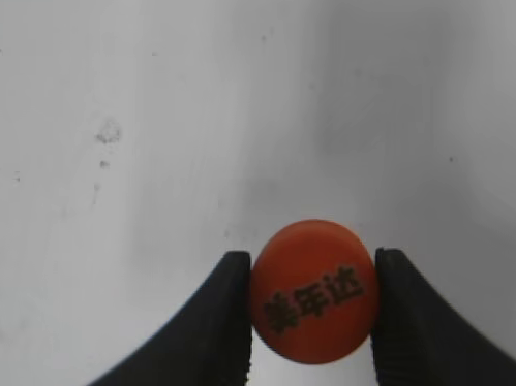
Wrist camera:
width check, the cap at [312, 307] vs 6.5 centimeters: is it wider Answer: No
